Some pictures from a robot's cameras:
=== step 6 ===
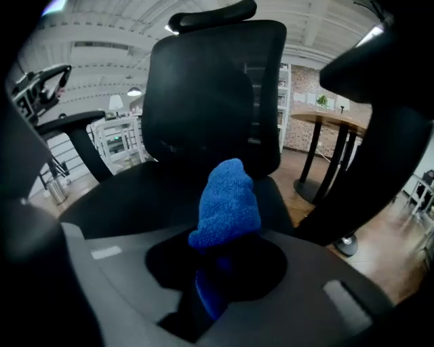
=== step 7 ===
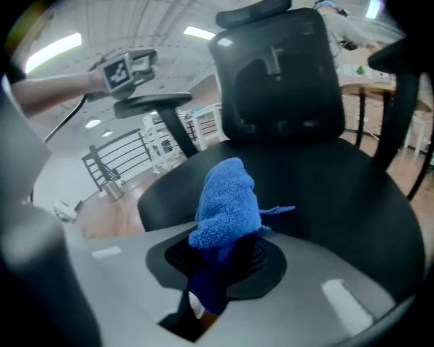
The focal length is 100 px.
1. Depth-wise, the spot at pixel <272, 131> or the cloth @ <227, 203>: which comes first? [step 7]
cloth @ <227, 203>
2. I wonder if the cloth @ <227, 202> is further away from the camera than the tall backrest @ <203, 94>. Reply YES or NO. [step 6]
NO
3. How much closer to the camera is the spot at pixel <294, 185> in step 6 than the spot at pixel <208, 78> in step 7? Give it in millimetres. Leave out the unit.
2054
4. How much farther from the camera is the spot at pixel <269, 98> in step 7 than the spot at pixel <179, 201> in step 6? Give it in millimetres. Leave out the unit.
86
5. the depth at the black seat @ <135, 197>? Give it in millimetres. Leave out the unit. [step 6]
190
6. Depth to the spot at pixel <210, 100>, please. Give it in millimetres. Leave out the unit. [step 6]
229
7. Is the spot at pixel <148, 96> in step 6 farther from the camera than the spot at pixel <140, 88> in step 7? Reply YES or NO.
NO
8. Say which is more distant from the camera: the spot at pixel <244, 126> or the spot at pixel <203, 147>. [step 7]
spot at pixel <203, 147>
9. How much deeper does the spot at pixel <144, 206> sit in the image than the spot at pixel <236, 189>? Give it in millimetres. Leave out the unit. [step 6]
96
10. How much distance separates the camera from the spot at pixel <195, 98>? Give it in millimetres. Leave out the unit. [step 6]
235
